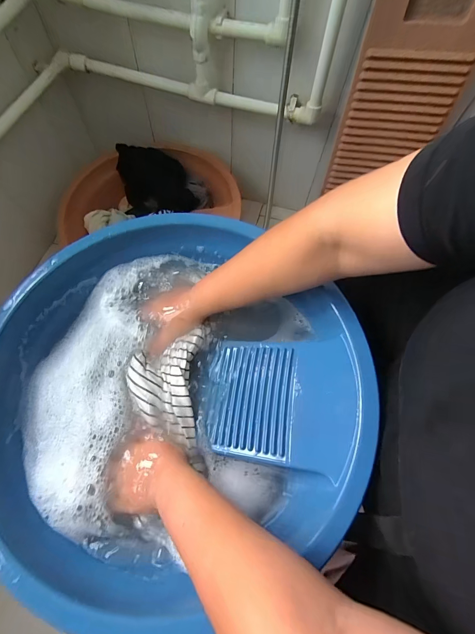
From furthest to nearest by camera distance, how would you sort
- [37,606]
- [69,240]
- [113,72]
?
[69,240]
[113,72]
[37,606]

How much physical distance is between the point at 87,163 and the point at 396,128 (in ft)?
2.574

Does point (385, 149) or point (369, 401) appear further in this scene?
point (385, 149)

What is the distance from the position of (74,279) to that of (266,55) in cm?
61.1

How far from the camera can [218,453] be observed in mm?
392

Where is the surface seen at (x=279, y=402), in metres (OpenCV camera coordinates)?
(0.052, 0.113, 0.400)

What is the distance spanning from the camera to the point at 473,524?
0.584 ft

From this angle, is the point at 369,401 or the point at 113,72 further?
the point at 113,72

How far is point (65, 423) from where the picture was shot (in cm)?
39.0

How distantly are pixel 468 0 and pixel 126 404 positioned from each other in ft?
2.608

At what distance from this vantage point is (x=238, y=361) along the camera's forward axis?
441 millimetres

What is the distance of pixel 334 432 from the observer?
14.40 inches

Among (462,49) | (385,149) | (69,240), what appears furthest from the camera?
(69,240)

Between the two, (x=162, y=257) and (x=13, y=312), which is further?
(x=162, y=257)

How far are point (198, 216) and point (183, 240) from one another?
0.045 meters

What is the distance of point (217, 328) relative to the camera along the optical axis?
1.531ft

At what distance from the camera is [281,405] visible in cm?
39.8

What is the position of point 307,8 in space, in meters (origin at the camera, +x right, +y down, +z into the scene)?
(0.157, -0.710, 0.733)

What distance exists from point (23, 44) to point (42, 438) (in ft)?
3.197

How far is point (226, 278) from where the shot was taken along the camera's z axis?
39.4 centimetres

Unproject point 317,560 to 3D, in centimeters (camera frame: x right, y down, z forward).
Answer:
(7.5, 23.4, 29.2)

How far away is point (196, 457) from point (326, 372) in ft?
0.653

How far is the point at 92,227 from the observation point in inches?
34.11
